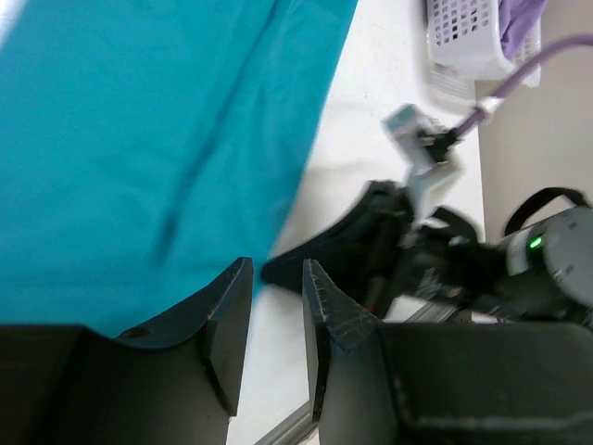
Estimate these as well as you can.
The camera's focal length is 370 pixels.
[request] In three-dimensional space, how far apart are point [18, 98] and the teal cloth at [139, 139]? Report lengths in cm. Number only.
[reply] 6.5
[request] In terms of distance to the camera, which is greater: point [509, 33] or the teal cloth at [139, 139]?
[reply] point [509, 33]
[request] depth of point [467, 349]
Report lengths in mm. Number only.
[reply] 32
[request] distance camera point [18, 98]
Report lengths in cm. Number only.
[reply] 19.0
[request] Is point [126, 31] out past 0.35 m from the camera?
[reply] No.
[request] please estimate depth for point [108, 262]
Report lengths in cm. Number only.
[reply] 22.3
